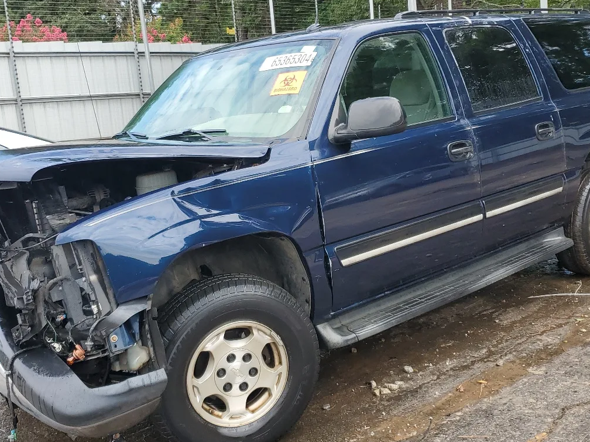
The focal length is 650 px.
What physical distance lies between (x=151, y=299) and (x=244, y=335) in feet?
1.65

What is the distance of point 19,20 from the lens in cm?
1749

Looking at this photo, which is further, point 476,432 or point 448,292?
point 448,292

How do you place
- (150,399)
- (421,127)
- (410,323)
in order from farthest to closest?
(410,323) > (421,127) > (150,399)

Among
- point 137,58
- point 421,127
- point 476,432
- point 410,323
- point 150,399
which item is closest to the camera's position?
point 150,399

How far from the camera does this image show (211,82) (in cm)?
401

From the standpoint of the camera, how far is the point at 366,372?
12.6 feet

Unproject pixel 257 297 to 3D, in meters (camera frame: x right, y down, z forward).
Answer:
(-0.16, 0.34, 2.86)

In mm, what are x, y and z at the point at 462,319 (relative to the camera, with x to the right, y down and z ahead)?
(1160, 683, 4570)

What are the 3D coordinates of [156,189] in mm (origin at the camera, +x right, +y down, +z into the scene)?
(-632, -146, 2955)

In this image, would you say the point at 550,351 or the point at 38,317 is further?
the point at 550,351

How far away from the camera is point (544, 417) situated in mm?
3160

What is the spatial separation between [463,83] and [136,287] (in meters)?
2.42

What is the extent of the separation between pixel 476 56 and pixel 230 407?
2649 mm

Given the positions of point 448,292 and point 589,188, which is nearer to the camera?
point 448,292

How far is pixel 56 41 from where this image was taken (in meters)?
14.1

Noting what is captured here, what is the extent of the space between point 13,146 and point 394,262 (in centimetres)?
461

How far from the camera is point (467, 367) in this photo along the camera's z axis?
3793 millimetres

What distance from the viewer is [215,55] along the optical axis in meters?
4.23

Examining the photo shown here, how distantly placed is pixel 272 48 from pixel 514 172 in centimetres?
170

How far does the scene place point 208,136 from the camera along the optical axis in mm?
3548

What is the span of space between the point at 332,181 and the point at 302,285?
53cm

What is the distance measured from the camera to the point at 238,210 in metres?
2.90
